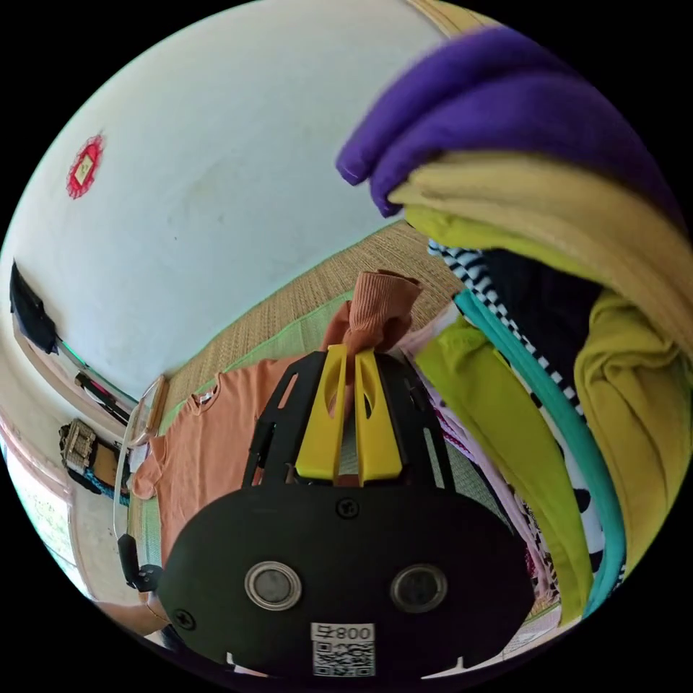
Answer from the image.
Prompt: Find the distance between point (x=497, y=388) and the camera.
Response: That's 4.4 inches.

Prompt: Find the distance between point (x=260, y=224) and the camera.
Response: That's 21.9 inches.

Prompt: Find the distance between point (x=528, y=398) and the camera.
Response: That's 3.8 inches.

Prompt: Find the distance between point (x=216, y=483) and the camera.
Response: That's 13.6 inches.

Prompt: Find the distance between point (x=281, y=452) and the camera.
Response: That's 2.5 inches.

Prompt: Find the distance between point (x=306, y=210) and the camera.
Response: That's 22.4 inches.

